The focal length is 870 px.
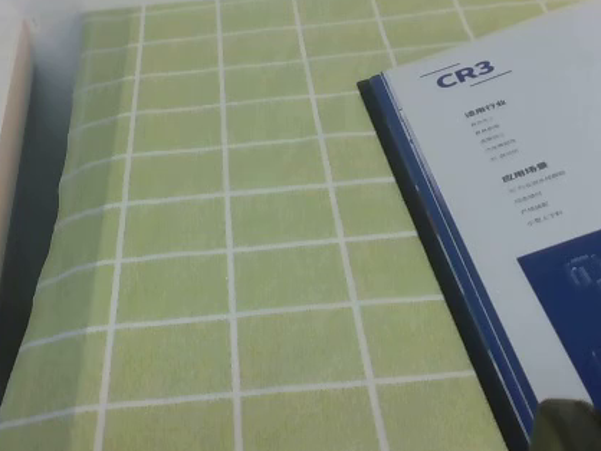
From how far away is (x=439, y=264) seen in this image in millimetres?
364

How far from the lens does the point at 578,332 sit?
316 millimetres

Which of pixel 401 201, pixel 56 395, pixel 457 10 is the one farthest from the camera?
pixel 457 10

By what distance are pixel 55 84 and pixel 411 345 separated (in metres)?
0.36

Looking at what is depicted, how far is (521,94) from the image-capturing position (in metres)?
0.43

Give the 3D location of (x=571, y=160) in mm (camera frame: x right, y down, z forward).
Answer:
(117, -28, 386)

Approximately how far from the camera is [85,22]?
22.14 inches

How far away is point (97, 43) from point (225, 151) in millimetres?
152

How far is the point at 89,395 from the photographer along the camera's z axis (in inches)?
12.46

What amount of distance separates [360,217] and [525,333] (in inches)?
3.92

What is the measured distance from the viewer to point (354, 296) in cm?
35.3

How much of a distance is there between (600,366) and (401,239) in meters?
0.11

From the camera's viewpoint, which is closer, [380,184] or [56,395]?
[56,395]

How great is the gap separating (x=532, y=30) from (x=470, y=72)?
4.3 cm

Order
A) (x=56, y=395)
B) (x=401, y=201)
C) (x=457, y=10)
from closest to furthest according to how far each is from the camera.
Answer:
1. (x=56, y=395)
2. (x=401, y=201)
3. (x=457, y=10)

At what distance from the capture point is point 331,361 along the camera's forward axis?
12.84 inches

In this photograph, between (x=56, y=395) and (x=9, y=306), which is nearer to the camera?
(x=56, y=395)

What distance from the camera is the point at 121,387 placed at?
31.9 cm

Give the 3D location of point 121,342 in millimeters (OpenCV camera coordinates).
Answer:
(-70, 46, 337)

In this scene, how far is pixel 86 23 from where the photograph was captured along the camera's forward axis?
560 millimetres

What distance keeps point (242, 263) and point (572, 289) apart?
0.13 meters

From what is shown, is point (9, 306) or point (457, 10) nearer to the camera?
point (9, 306)

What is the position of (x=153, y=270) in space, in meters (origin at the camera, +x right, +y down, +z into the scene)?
(-0.063, 0.019, 0.370)
